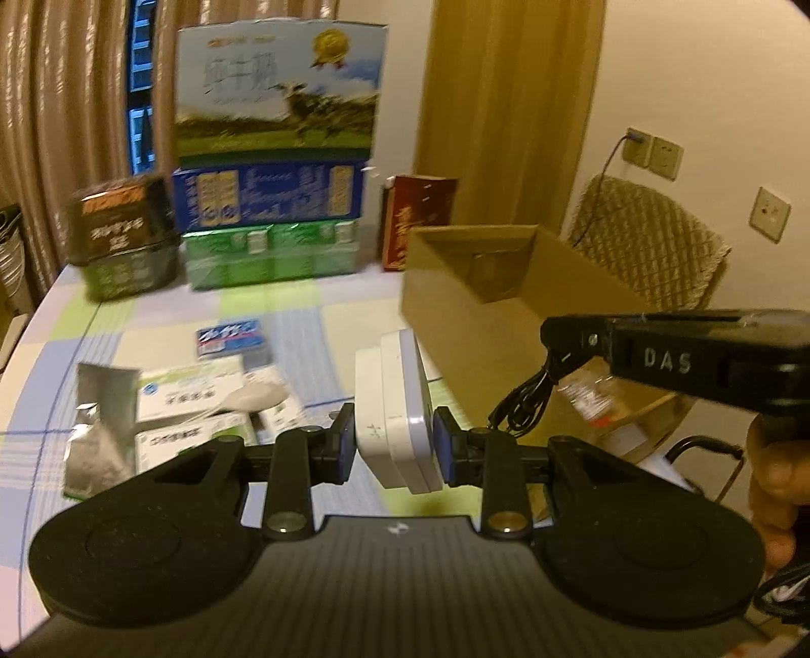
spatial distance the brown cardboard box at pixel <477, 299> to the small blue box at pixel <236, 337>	0.265 m
